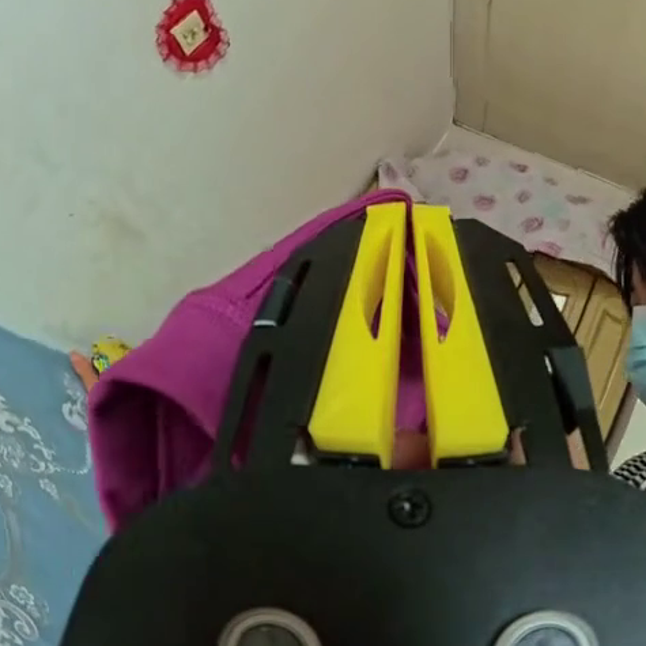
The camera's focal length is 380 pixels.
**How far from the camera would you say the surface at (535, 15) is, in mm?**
1644 mm.

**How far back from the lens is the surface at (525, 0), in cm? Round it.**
159 cm.

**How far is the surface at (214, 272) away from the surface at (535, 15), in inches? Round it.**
101 in.

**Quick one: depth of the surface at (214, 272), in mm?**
1949 mm.

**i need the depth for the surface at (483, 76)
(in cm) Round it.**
234 cm.

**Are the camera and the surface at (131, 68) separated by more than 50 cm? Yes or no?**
Yes.

